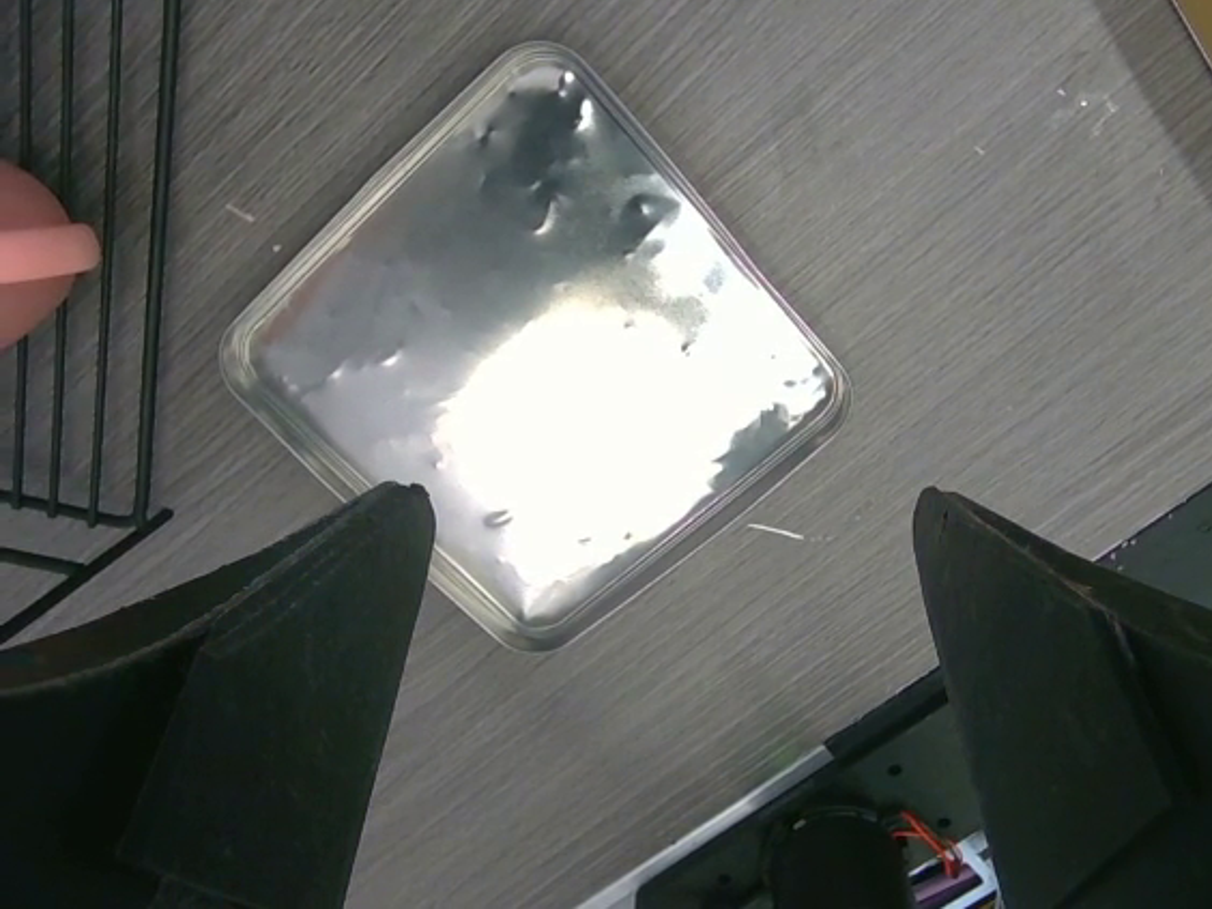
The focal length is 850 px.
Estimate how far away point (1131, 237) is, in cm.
31.9
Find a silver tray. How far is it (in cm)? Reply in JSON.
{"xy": [527, 329], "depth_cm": 32.7}
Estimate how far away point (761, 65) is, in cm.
29.9
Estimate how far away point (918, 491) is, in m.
0.350
